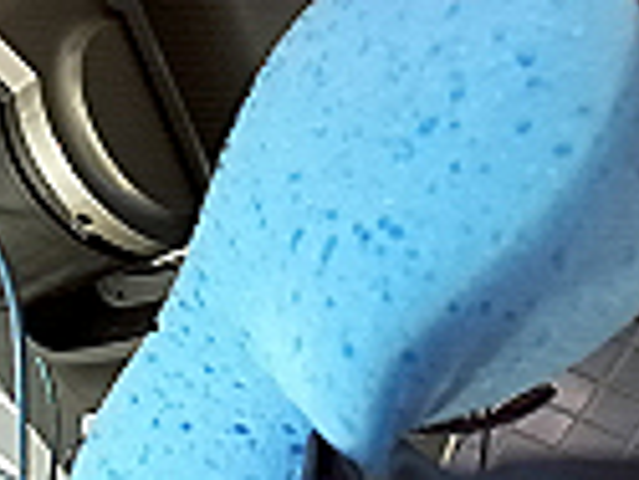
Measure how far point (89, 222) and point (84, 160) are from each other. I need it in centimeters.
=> 2.8
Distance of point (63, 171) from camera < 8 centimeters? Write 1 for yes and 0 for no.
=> 0
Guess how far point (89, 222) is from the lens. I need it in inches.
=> 7.3
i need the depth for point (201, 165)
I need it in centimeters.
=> 21.2
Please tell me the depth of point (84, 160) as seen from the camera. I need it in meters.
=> 0.174
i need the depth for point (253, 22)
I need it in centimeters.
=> 22.1
